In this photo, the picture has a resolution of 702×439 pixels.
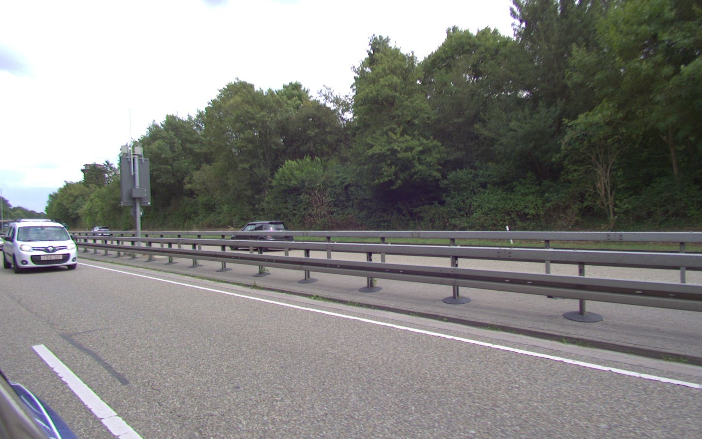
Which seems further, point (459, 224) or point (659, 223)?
point (459, 224)

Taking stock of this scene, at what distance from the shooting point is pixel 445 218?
27423mm

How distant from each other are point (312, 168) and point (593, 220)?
23997mm

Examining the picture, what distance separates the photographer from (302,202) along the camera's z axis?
3525 centimetres

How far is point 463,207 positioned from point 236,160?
2744 centimetres

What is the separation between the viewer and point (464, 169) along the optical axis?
81.1 feet

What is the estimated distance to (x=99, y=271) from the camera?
14.2 m

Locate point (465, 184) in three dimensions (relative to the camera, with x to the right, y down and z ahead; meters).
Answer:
(7.33, -2.16, 24.87)

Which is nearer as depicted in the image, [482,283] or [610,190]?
[482,283]

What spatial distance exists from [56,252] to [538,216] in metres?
24.2

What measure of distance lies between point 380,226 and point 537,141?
12.8 m

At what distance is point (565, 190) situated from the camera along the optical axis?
69.0ft

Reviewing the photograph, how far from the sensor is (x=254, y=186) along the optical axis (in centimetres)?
4369

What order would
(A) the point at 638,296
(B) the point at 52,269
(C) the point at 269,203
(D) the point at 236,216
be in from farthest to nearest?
(D) the point at 236,216, (C) the point at 269,203, (B) the point at 52,269, (A) the point at 638,296

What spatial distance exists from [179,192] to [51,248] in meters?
43.8

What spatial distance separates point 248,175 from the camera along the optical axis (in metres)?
42.1

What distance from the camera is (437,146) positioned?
83.0 feet

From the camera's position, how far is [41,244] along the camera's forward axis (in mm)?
15098

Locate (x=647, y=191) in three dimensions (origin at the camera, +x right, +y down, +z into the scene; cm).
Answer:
(1421, -129, 1850)

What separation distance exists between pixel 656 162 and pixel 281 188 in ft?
91.7

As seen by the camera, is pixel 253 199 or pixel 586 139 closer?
pixel 586 139

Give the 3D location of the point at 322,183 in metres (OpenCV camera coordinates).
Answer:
(-2.49, -3.03, 33.52)

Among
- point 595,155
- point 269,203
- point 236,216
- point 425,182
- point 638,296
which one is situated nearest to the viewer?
point 638,296
